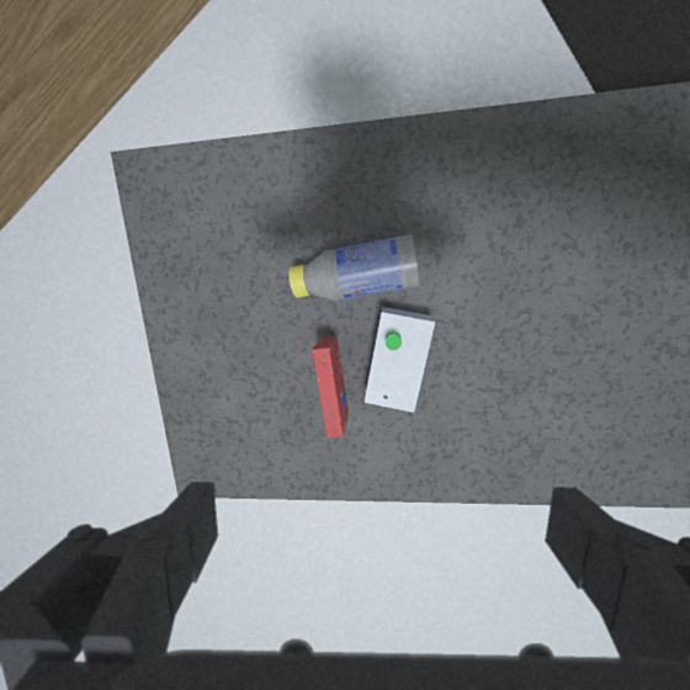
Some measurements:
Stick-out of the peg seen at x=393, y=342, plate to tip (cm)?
1.3
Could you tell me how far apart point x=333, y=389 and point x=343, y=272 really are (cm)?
11.0
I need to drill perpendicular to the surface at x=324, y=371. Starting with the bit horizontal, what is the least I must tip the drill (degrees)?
89
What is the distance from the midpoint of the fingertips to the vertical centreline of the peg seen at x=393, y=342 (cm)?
0.7
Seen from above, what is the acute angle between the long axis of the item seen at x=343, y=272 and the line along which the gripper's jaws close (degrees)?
11
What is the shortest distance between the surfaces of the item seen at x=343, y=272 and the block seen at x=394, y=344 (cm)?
1.7
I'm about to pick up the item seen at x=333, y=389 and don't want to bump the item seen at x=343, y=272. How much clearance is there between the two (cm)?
4.0
